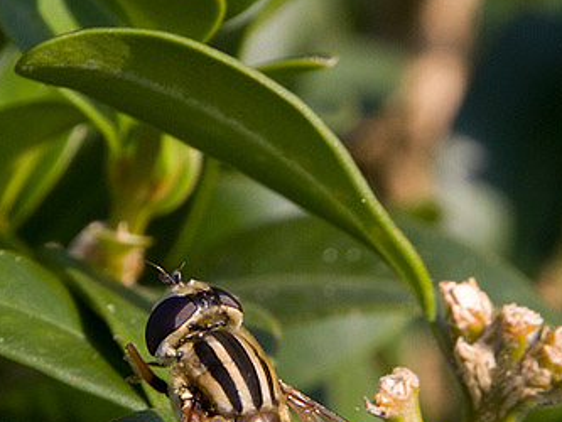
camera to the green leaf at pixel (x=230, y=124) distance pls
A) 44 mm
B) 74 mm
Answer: B) 74 mm
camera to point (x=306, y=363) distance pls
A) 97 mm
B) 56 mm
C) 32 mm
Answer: A) 97 mm
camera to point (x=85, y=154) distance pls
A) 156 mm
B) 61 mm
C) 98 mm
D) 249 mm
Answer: C) 98 mm
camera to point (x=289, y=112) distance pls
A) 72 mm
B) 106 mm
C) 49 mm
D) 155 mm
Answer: A) 72 mm
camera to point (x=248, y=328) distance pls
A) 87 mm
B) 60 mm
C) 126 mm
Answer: A) 87 mm
